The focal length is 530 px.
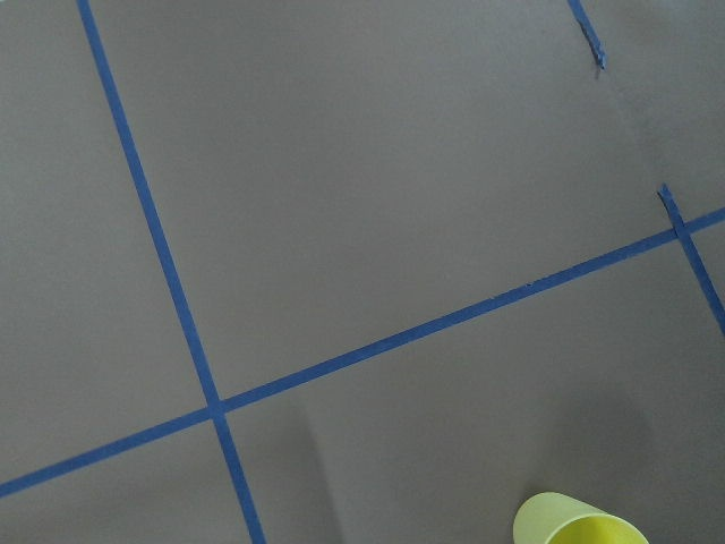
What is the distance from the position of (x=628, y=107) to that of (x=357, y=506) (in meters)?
0.40

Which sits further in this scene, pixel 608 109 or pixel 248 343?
pixel 608 109

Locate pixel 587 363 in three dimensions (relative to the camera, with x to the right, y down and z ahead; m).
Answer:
(0.178, 0.070, 0.418)

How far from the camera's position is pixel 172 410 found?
411mm

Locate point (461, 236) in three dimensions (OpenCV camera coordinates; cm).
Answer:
(8.1, -3.2, 43.1)

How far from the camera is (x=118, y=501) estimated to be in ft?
1.32

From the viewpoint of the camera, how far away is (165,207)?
433mm

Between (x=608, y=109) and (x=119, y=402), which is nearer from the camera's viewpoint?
(x=119, y=402)

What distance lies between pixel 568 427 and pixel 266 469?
236 millimetres

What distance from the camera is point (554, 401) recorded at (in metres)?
0.41

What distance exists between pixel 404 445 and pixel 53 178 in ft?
1.18

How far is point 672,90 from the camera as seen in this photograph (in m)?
0.45

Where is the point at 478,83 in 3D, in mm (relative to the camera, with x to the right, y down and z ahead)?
(98, -164, 449)

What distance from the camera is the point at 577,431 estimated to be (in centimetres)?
41.1

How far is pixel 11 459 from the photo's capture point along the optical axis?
0.41 meters

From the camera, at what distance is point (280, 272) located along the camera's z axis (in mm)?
426

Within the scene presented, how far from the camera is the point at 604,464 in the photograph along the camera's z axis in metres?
0.41

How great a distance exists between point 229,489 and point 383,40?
38.9cm

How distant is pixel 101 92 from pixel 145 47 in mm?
54

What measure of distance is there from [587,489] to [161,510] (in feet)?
1.07

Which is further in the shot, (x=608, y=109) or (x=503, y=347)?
(x=608, y=109)
